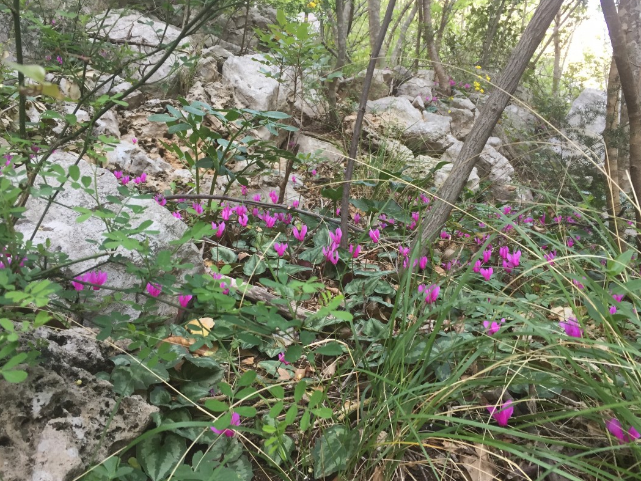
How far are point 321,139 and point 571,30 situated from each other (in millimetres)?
13064

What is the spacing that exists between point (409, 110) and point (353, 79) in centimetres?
86

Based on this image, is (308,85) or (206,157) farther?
(308,85)

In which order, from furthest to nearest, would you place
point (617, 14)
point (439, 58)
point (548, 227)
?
point (439, 58) > point (548, 227) > point (617, 14)

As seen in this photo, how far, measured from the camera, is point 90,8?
5592 millimetres

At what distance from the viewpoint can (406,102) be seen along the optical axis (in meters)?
5.09

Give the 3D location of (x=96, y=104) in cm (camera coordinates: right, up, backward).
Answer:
(-60, 36, -118)

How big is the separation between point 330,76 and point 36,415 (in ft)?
8.65

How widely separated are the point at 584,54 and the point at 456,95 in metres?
15.4

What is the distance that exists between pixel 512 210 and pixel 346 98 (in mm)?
2557

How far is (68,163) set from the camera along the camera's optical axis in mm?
2205

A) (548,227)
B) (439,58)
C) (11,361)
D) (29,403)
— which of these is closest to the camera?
(11,361)

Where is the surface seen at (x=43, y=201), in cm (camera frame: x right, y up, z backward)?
(-118, 16, -189)

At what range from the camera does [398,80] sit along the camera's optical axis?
21.7 ft

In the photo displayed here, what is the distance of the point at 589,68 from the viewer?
19.5m

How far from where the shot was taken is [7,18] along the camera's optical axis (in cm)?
427

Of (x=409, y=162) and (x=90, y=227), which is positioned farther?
(x=409, y=162)

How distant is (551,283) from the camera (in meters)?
1.77

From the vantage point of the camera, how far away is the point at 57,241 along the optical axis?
1698 millimetres

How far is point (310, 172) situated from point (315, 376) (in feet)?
6.82

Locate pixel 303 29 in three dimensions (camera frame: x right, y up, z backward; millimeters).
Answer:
(-95, 1171, -2462)

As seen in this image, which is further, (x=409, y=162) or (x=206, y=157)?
(x=409, y=162)

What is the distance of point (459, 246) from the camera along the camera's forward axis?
8.60 ft
